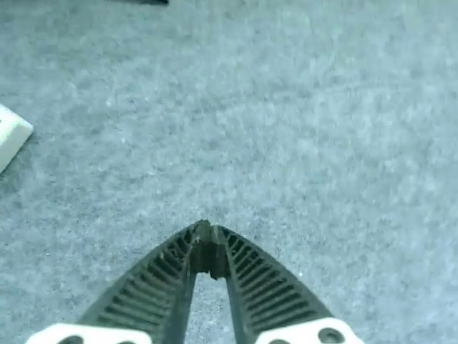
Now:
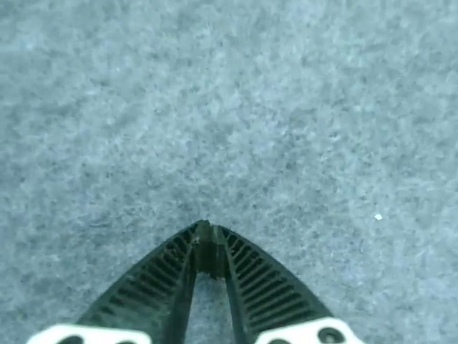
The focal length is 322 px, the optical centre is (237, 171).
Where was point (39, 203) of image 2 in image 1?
[104, 231]
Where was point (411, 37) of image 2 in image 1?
[331, 181]
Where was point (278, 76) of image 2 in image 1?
[258, 186]
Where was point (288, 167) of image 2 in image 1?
[254, 238]
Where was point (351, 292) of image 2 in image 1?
hidden
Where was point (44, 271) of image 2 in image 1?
[95, 274]
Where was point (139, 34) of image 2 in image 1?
[186, 146]
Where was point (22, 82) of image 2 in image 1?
[111, 157]
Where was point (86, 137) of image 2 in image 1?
[142, 197]
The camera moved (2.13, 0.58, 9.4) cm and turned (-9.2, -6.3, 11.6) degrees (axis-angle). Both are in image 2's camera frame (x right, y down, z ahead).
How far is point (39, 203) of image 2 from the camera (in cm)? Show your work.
Match in image 1: (104, 231)
Lens distortion: small
With the camera's turn undone = (104, 231) rotated by (9.2, 6.3, -11.6) degrees = (155, 198)
Parallax in x = 155 - 39 = 116 px
Pixels from centre = 155 - 237 = -82 px
Depth = (focal length * move right - pixels from centre * move ahead) / parallax = (322 * 2.13 - (-82) * 9.4) / 116 = (685.86 - (-770.8)) / 116 = 1456.66 / 116 = 12.6 cm
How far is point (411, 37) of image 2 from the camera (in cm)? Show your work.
Match in image 1: (331, 181)
Lens distortion: small
With the camera's turn undone = (331, 181) rotated by (9.2, 6.3, -11.6) degrees = (367, 105)
Parallax in y = 105 - 37 = 68 px
Pixels from centre = 105 - 171 = -66 px
Depth = (focal length * move down - pixels from centre * move ahead) / parallax = (322 * 0.58 - (-66) * 9.4) / 68 = (186.76 - (-620.4)) / 68 = 807.16 / 68 = 11.9 cm
